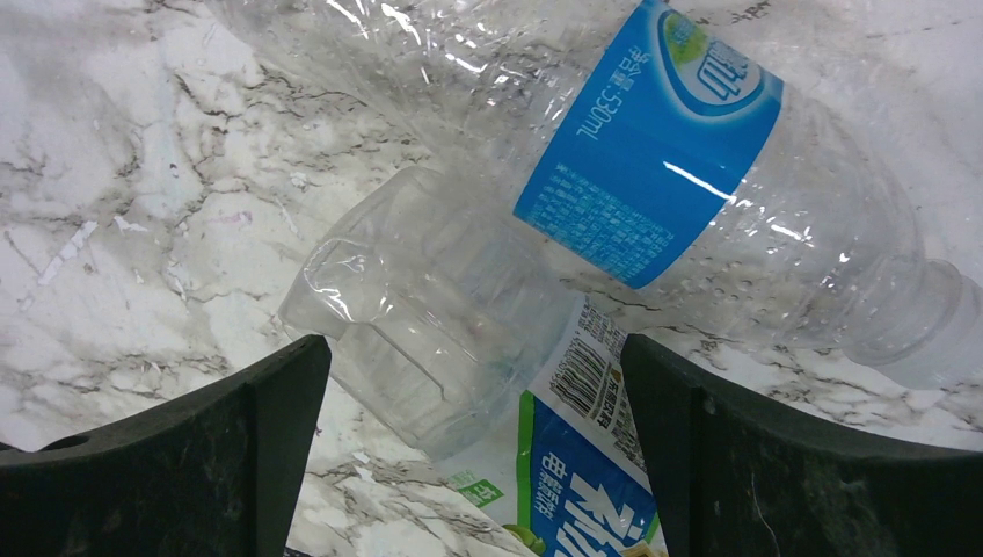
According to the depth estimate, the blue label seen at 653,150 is 104 millimetres from the camera.
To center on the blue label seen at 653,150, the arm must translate right.
